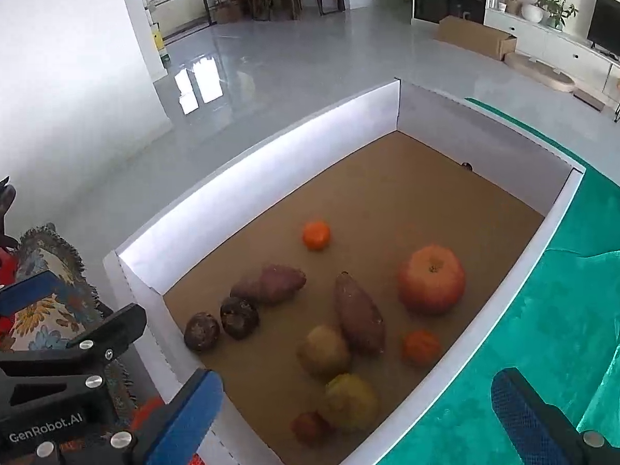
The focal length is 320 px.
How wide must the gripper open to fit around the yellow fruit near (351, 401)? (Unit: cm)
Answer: 4.7
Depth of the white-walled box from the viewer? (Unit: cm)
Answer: 34.6
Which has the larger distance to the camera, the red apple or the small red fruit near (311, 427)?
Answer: red apple
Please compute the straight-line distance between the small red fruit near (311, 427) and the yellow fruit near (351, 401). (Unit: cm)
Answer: 4.3
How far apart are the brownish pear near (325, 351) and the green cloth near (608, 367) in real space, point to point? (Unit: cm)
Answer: 32.9
